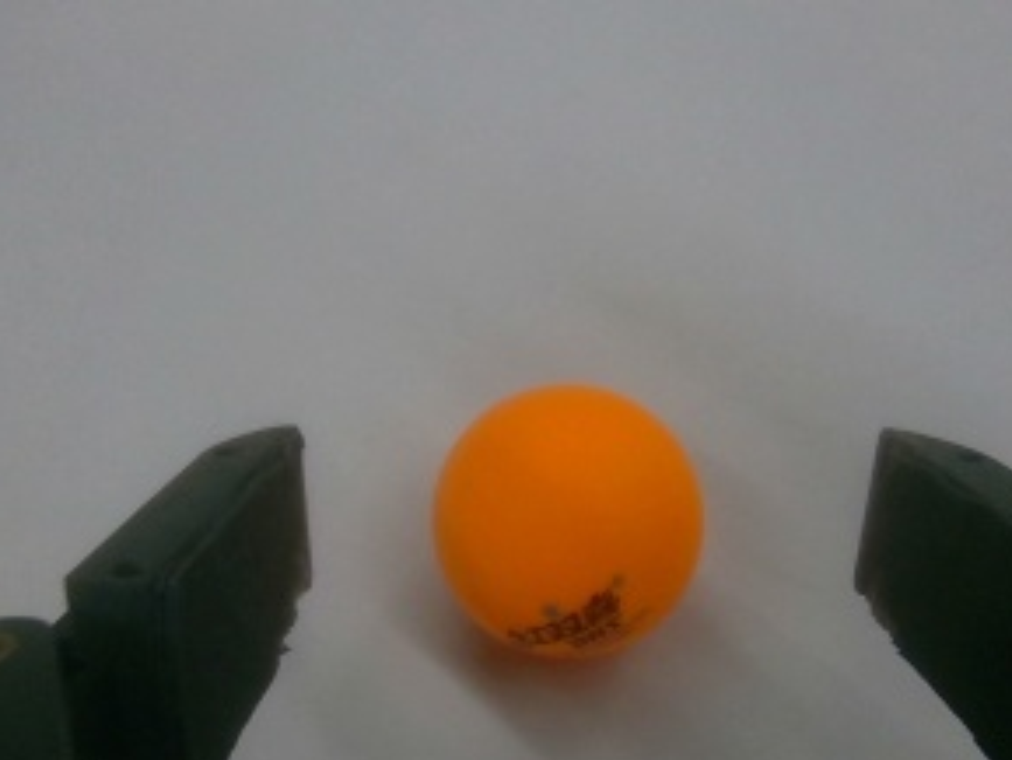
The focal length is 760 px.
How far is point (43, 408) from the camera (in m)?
0.151
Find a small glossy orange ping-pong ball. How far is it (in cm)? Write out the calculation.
Pixel: (569, 523)
Edge pixels: (569, 387), (569, 660)
Apparent size = 660 - 387 = 273 px
Real size: about 3.8 cm
Depth = focal length * real size / apparent size = 760 * 3.8 / 273 = 10.6 cm
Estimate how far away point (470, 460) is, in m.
0.108
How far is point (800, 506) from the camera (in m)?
0.142
